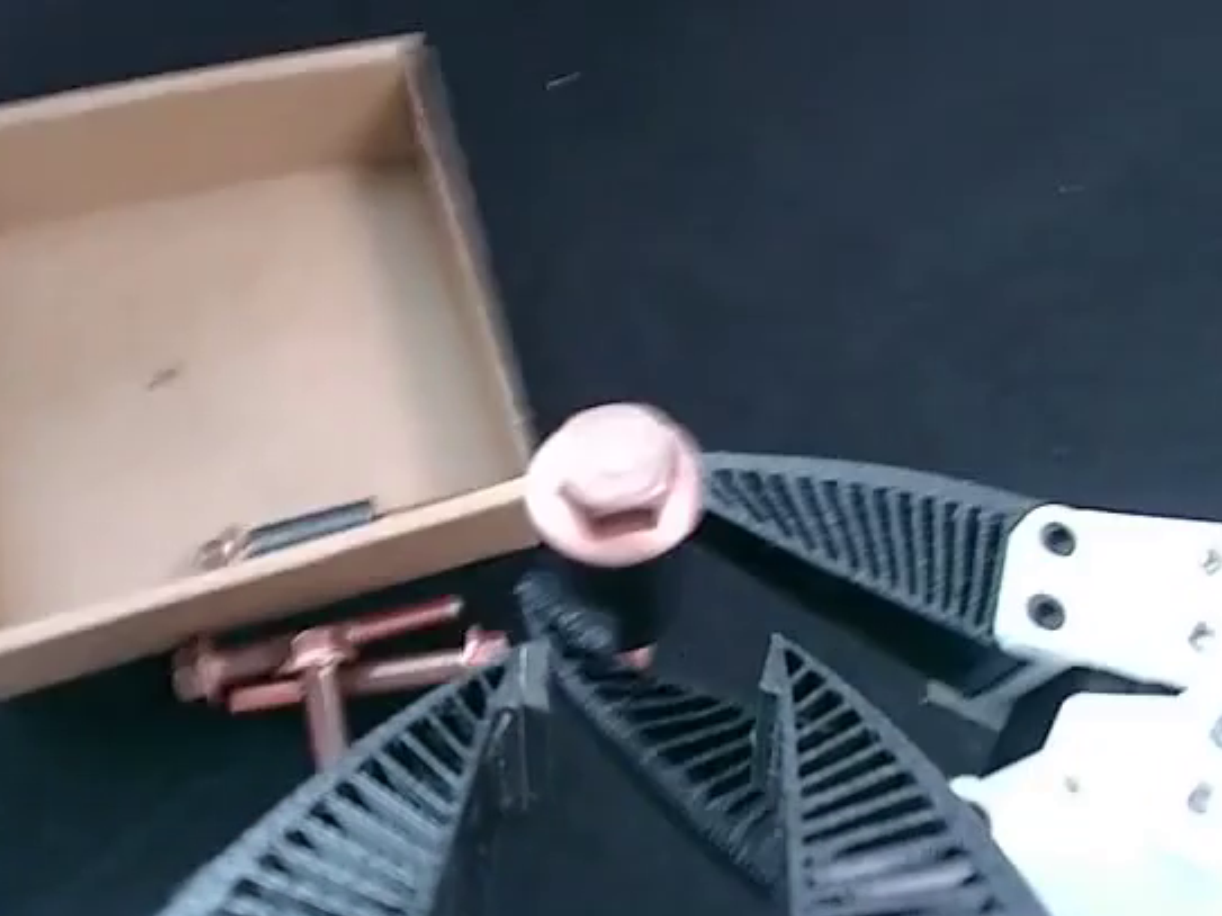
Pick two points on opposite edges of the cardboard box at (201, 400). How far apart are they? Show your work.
Actual size ≈ 15.7 cm
Opposite edges: (138, 82), (246, 623)
Size in the image = sqrt((246 - 138)^2 + (623 - 82)^2) = 552 px
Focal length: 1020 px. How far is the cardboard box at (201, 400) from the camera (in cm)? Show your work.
Distance from the camera = focal length * actual size / size in the image = 1020 * 15.7 / 552 = 29.0 cm
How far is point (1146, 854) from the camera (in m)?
0.125
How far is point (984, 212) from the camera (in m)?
0.347
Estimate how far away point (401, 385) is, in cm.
31.0
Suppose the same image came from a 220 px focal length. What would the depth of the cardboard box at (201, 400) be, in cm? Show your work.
Distance from the camera = focal length * actual size / size in the image = 220 * 15.7 / 552 = 6.3 cm
